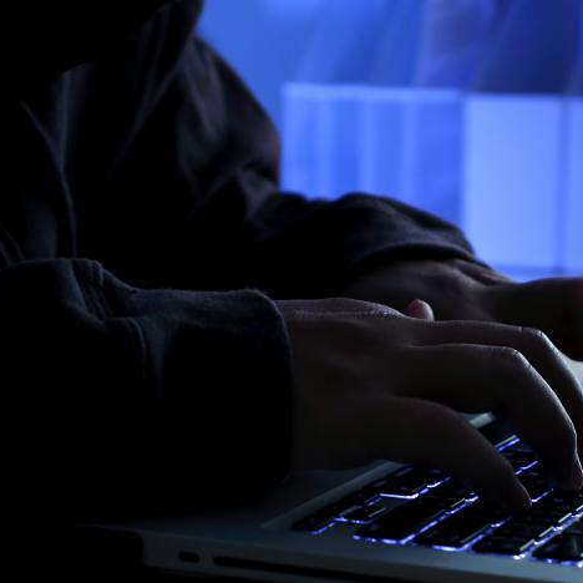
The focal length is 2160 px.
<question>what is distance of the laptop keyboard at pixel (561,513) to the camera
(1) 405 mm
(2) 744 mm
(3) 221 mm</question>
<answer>(2) 744 mm</answer>
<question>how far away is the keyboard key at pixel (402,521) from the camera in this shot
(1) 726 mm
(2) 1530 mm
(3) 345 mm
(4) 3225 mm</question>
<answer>(1) 726 mm</answer>
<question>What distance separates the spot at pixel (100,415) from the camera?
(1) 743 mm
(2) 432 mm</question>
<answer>(1) 743 mm</answer>
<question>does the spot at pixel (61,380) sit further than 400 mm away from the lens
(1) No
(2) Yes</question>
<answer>(2) Yes</answer>
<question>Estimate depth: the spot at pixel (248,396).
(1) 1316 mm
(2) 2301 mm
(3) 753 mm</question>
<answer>(3) 753 mm</answer>
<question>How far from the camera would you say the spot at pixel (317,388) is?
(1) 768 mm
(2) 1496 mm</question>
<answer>(1) 768 mm</answer>
